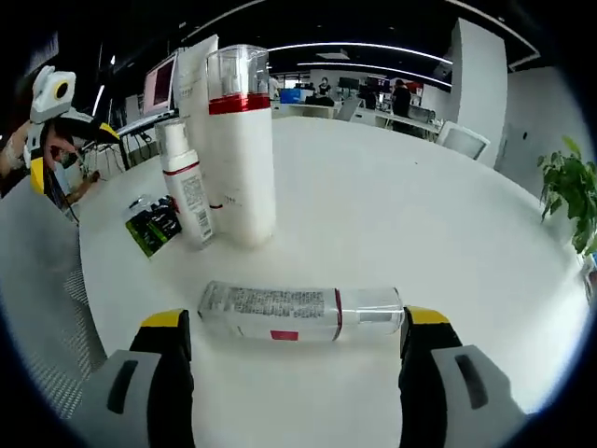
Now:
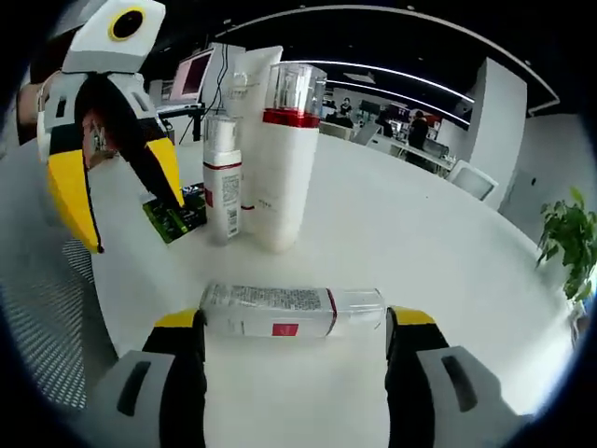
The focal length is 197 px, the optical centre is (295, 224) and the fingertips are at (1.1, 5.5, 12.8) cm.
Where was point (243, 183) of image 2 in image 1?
[206, 182]
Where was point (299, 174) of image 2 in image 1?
[257, 161]
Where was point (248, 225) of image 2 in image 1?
[221, 224]
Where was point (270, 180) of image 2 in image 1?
[228, 173]
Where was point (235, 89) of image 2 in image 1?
[182, 89]
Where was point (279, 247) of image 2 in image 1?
[252, 242]
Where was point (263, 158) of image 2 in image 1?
[216, 152]
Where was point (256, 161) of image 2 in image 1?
[211, 156]
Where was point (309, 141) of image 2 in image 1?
[260, 124]
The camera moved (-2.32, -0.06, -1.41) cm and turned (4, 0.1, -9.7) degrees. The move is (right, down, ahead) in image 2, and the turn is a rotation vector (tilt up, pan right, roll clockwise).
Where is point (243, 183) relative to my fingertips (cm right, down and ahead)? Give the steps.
Same point in image 1: (206, 182)
Lens distortion: too large to triangulate
Depth by eye ≈ 16.9 cm
Right of the camera ≈ -4.6 cm
Down from the camera ≈ -3.7 cm
From the fingertips = (right, down, depth) - fingertips = (-4.6, -3.7, 16.9) - (1.1, 5.5, 12.8) = (-5.7, -9.2, 4.1) cm
Would the fingertips close on that exact spot? no
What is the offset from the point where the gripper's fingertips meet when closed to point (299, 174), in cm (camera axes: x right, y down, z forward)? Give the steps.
Same point in image 1: (257, 161)
Lens distortion: small
Without the rotation = (257, 161) rotated by (-4, -0.1, 9.7) degrees = (267, 170)
Disparity in x = 267 - 299 = -32 px
Pixels from centre = 267 - 295 = -28 px
Depth = (focal length · move right - pixels from centre · move ahead) / disparity = (197 · (-2.32) - (-28) · (-1.41)) / (-32) = (-457.04 - 39.48) / (-32) = -496.52 / (-32) = 15.5 cm
Right of the camera ≈ 0.3 cm
Down from the camera ≈ -4.1 cm
From the fingertips = (right, down, depth) - fingertips = (0.3, -4.1, 15.5) - (1.1, 5.5, 12.8) = (-0.8, -9.6, 2.7) cm
Would the fingertips close on that exact spot? no
